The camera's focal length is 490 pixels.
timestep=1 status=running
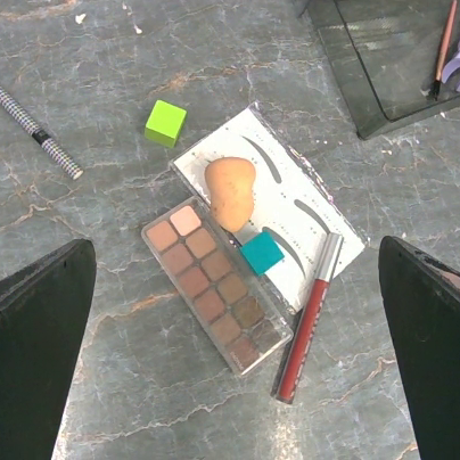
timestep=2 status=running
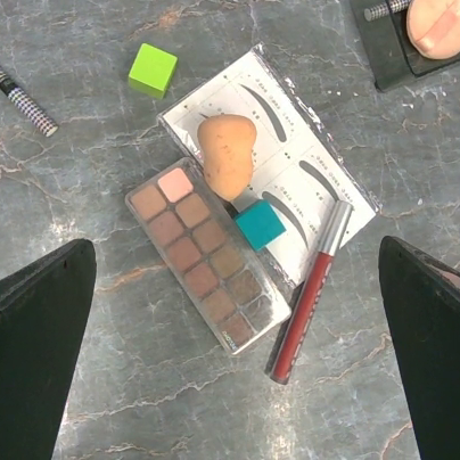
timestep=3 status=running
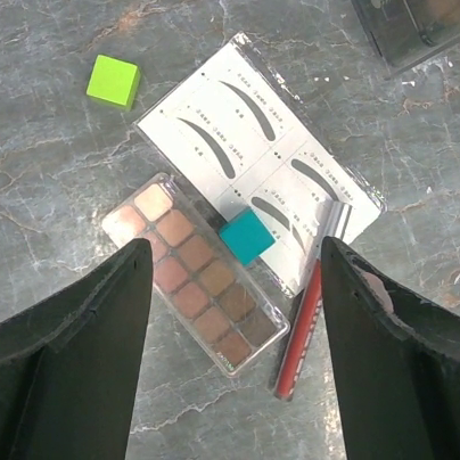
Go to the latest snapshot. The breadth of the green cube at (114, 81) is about 1.1 in.
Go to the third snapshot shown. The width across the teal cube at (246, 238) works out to 1.0 in.
